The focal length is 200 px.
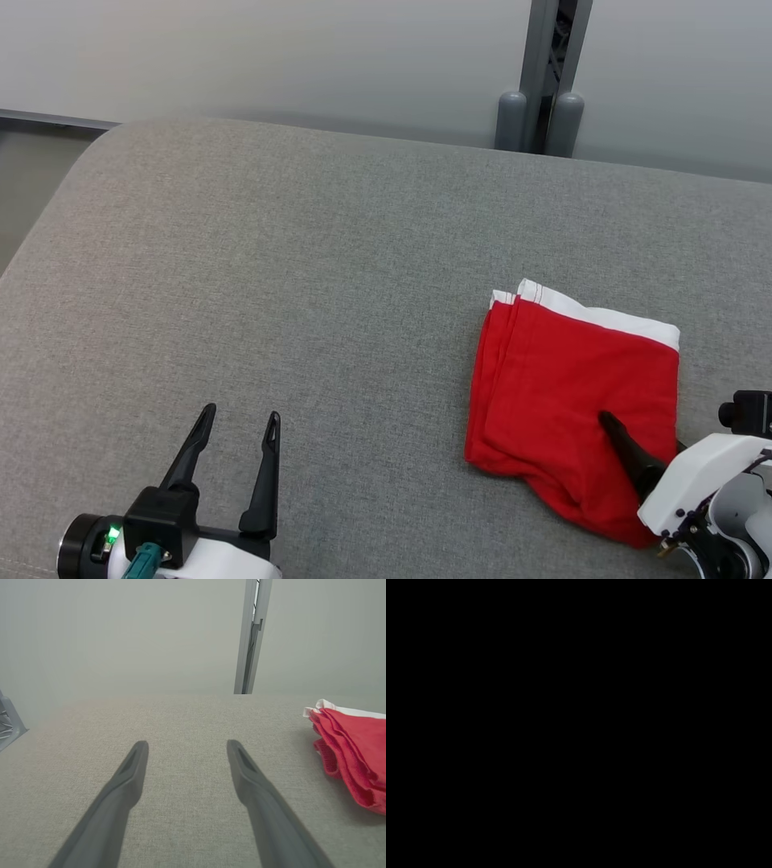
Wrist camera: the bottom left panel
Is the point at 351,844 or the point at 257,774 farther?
the point at 351,844

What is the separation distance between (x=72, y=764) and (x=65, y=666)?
60.3 centimetres

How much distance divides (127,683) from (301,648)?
60.7cm

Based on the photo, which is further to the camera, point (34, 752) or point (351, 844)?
point (34, 752)

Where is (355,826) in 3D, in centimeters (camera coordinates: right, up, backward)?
(15.0, -9.6, -18.1)

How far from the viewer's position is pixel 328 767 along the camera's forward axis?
0.229 meters

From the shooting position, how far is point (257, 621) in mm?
603

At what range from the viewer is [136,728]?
1.066ft

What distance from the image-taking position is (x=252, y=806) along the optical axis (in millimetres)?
74

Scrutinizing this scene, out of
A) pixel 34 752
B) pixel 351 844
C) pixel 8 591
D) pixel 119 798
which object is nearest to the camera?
pixel 119 798

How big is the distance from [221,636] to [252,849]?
58.9 cm

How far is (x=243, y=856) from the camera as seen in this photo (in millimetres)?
165

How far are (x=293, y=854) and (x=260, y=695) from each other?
41.3 centimetres

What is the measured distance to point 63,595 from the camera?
0.565 metres

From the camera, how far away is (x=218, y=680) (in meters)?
0.698

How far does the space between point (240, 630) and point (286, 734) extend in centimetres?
43.5

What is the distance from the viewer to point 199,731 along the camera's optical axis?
0.310m

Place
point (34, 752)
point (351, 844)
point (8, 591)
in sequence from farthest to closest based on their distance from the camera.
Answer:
point (8, 591) > point (34, 752) > point (351, 844)

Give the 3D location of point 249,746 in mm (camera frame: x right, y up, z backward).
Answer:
(77, -31, -276)

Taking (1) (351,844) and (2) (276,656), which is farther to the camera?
(2) (276,656)

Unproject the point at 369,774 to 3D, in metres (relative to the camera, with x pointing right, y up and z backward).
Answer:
(0.160, -0.046, -0.177)

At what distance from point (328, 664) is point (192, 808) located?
70.3 centimetres

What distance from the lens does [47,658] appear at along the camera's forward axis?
69.0cm
